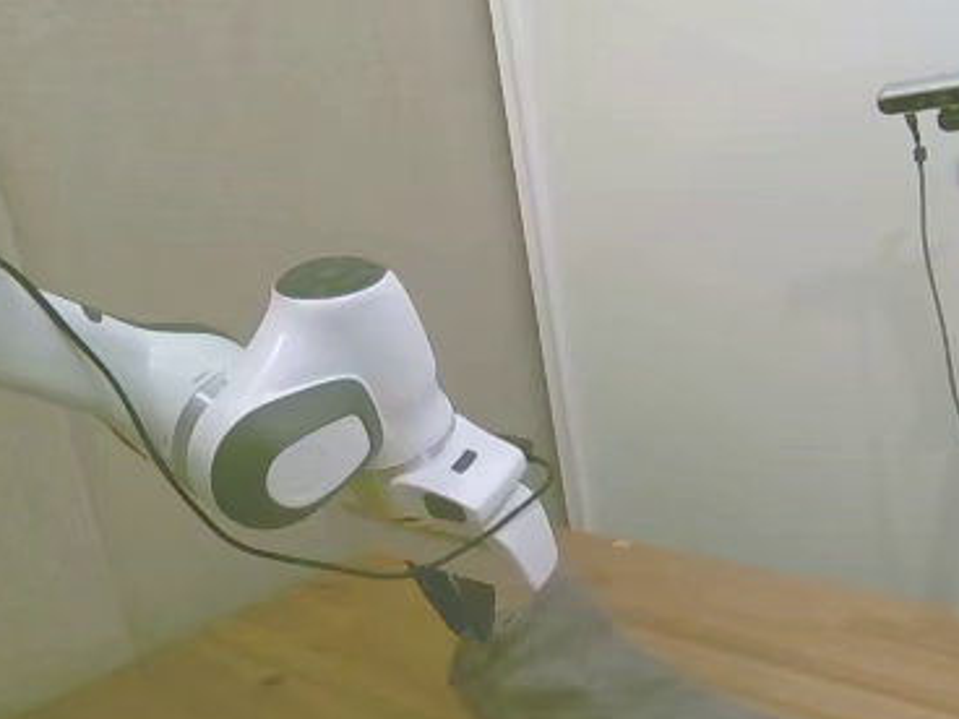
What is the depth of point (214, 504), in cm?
60.4
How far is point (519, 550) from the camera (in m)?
0.70
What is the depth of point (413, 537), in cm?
76.4
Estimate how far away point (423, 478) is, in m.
0.69
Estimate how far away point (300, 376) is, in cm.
61.0
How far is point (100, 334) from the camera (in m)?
0.62
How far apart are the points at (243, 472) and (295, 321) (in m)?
0.10
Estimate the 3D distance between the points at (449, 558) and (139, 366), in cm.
25.3
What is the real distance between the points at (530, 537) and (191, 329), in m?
0.27
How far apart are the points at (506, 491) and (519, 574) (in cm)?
6.8
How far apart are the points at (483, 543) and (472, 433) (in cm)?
7.9
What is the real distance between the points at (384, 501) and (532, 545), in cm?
10.8
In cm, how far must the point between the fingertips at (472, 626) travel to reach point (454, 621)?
2.1
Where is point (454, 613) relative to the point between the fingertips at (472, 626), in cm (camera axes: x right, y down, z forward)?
-1.3, -1.4, -1.6
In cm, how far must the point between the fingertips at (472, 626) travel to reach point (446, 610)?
3.2
